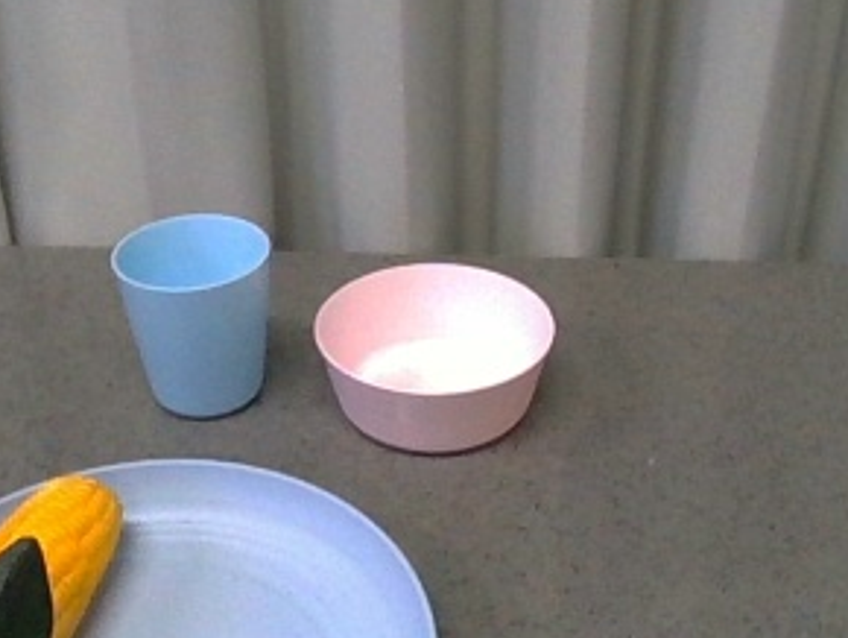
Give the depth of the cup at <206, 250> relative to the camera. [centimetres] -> 61 centimetres.
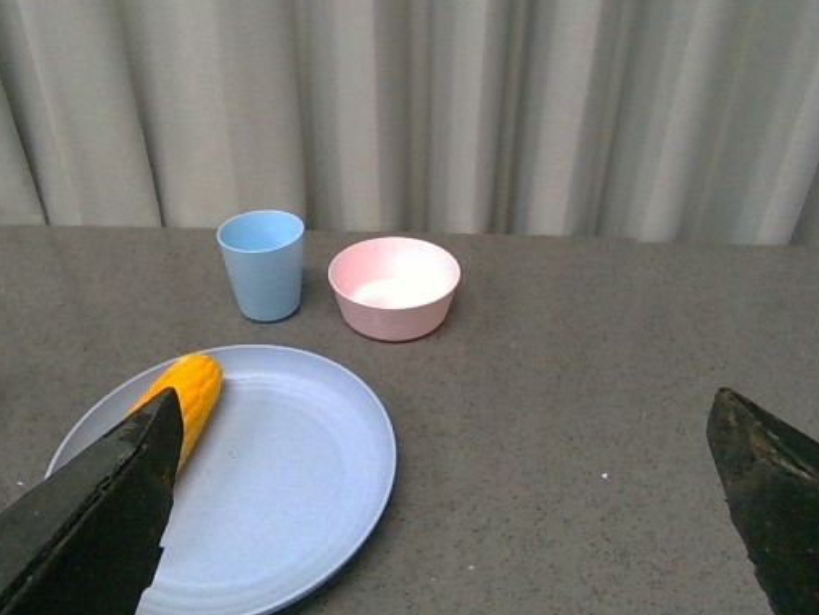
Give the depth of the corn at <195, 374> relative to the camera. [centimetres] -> 47 centimetres.
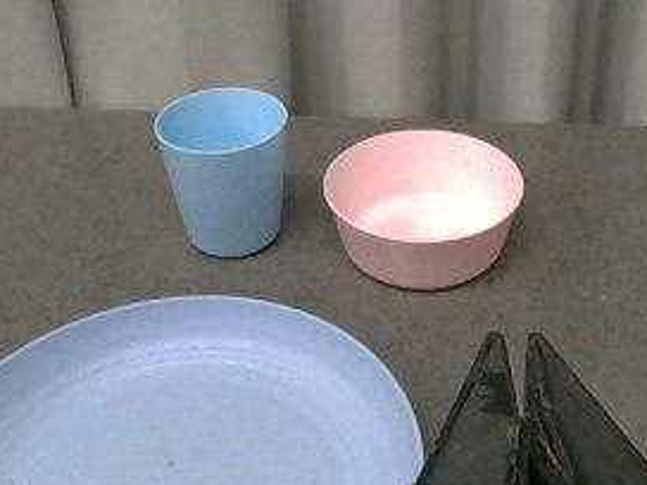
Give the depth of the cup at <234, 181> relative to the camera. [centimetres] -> 54 centimetres.
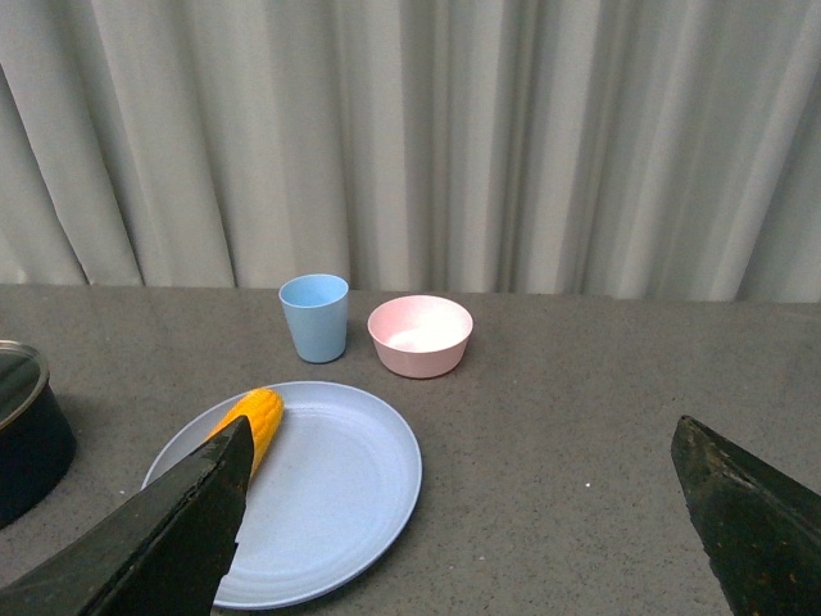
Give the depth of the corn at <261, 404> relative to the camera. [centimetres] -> 47 centimetres.
